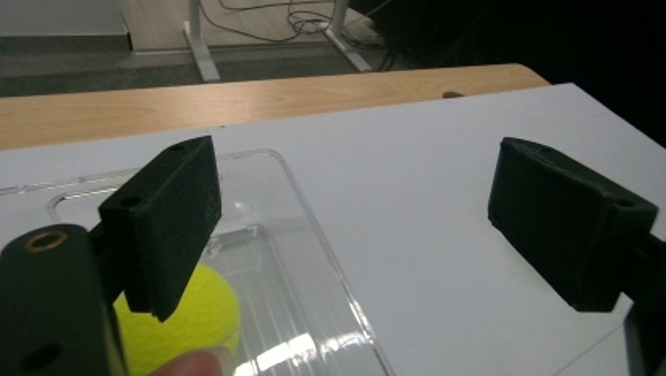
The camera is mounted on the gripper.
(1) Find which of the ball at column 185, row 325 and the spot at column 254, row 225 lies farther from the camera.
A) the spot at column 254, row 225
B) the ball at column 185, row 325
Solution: A
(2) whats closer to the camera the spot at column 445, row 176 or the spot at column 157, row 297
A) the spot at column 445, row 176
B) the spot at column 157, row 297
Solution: B
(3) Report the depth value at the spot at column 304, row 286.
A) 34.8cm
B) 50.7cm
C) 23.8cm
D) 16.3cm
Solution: C
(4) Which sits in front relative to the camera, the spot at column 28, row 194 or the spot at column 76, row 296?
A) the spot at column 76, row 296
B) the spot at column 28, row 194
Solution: A
